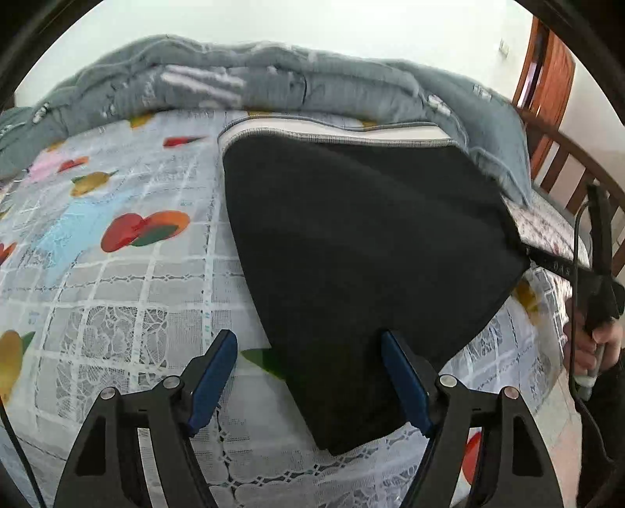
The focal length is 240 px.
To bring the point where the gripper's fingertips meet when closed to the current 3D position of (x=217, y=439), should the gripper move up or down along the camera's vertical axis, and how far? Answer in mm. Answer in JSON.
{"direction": "down", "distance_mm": 41}

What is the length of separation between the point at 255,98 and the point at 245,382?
0.468 metres

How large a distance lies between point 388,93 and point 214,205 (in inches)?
18.28

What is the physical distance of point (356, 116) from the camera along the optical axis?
0.447m

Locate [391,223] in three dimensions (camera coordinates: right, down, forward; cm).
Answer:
(5.9, -3.4, 16.4)

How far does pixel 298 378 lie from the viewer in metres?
0.107

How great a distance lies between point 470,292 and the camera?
14.3cm

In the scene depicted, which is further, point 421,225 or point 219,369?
point 421,225

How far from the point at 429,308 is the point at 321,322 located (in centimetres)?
6.9

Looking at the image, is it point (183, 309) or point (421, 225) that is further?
point (421, 225)

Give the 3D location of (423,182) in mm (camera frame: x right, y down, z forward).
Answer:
(115, -89, 210)

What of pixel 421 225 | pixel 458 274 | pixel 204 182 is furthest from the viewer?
pixel 204 182

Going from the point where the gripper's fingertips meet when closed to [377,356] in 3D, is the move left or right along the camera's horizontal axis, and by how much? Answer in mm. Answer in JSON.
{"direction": "right", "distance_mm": 34}

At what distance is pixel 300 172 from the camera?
180 mm

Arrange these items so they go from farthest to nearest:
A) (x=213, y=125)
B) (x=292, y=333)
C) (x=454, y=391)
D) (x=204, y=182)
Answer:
1. (x=213, y=125)
2. (x=204, y=182)
3. (x=292, y=333)
4. (x=454, y=391)

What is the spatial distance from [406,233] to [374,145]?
135mm

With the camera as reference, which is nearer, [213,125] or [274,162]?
[274,162]

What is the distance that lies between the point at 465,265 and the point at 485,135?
53.9 centimetres

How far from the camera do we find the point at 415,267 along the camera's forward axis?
0.146 metres

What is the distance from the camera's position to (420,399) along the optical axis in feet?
0.220

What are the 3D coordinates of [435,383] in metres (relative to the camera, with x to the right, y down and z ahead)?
(0.045, 0.040, 0.071)

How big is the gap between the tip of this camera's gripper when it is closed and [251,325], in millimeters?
32

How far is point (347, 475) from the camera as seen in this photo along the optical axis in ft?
0.279

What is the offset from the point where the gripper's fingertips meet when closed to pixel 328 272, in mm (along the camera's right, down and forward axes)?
(11, -34, 3)

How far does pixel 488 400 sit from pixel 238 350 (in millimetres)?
115

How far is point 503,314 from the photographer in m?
0.167

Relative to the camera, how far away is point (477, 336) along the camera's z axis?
14.8cm
